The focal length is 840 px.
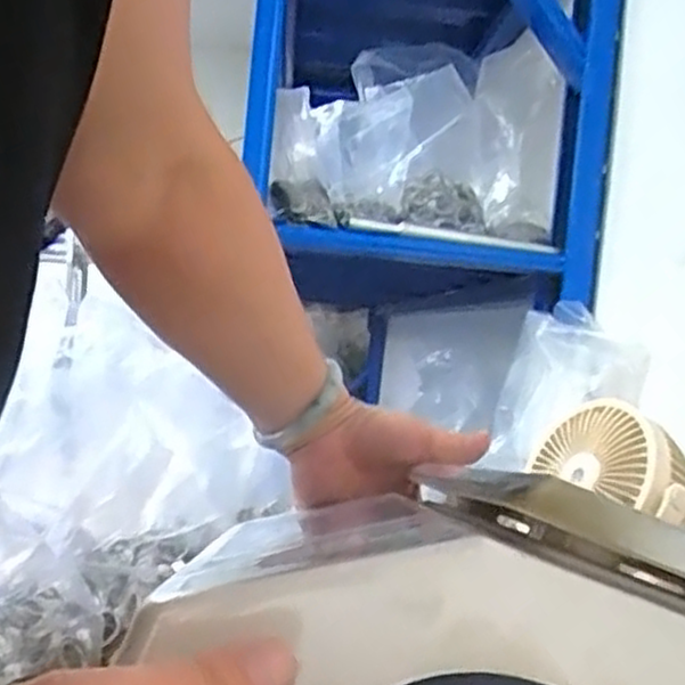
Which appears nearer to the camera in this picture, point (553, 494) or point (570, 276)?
point (553, 494)

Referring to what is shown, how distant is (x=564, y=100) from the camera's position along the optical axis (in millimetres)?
1005

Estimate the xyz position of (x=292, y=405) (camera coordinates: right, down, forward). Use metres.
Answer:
(-0.030, 0.037, 0.490)

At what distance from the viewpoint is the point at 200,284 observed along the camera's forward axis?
0.42 metres

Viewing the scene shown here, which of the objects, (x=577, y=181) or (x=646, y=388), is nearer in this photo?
(x=646, y=388)

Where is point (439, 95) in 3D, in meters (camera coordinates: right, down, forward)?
(0.116, -0.296, 1.004)

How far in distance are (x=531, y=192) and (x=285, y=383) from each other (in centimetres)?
65.7

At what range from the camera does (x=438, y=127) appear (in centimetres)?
102.0

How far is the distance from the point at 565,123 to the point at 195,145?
2.361 ft

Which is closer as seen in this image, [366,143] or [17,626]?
[17,626]

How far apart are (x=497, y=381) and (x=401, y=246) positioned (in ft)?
0.69

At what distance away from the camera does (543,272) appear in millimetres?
951

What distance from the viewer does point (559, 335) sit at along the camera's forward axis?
2.919 feet

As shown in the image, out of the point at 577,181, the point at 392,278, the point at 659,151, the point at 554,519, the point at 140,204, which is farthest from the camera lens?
the point at 392,278

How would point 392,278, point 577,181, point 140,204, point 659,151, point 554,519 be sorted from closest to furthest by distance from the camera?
point 554,519 < point 140,204 < point 659,151 < point 577,181 < point 392,278

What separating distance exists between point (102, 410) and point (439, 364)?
2.048 ft

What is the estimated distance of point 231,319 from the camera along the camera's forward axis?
436 millimetres

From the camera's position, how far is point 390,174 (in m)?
1.06

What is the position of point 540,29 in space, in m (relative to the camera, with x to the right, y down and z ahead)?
(0.225, -0.356, 0.958)

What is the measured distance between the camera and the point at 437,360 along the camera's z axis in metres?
1.11

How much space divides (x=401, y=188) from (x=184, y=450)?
1.895ft

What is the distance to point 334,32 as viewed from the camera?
1430 mm

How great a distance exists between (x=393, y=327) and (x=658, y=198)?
0.48m
